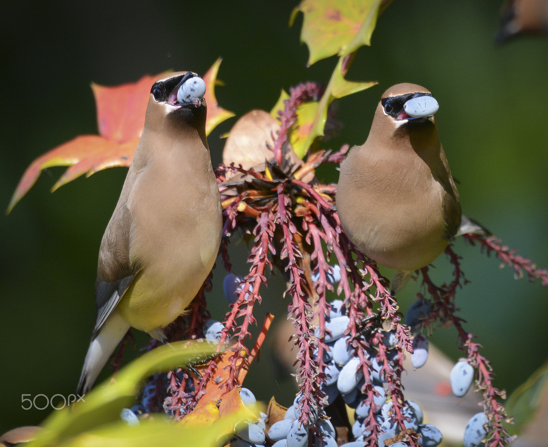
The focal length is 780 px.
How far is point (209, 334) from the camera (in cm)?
32.0
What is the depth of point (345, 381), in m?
0.309
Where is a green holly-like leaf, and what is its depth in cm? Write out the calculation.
Location: (328, 97)
Opposite edges: (298, 152), (350, 56)
Size in the image = sqrt((350 - 298)^2 + (152 - 56)^2) = 109 px
True size ≈ 4.9 cm
Depth = focal length * true size / size in the image = 780 * 4.9 / 109 = 35.1 cm
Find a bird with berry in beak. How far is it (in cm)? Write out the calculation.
Location: (159, 225)
Opposite edges: (84, 392), (198, 76)
Size in the image = sqrt((198 - 84)^2 + (392 - 76)^2) = 336 px
True size ≈ 13.6 cm
Depth = focal length * true size / size in the image = 780 * 13.6 / 336 = 31.6 cm
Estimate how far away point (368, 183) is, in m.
0.317
